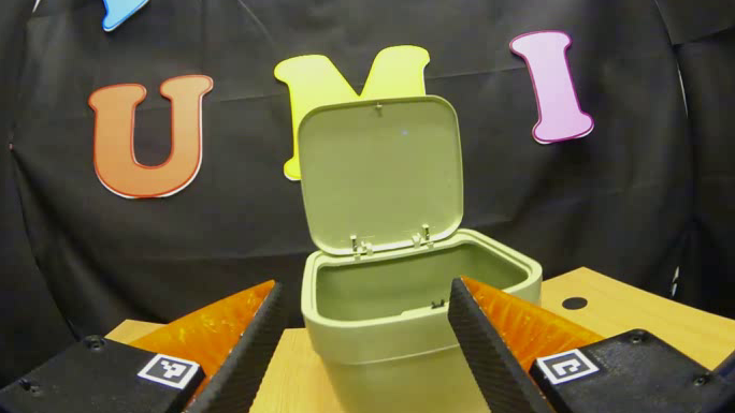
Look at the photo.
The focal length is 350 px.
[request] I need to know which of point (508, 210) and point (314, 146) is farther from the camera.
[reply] point (508, 210)
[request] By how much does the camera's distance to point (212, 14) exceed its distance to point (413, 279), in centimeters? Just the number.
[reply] 19.1
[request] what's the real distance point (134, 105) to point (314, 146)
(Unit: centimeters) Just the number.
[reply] 52.4
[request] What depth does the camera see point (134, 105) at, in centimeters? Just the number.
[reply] 58.1
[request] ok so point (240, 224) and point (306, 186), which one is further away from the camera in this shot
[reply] point (240, 224)
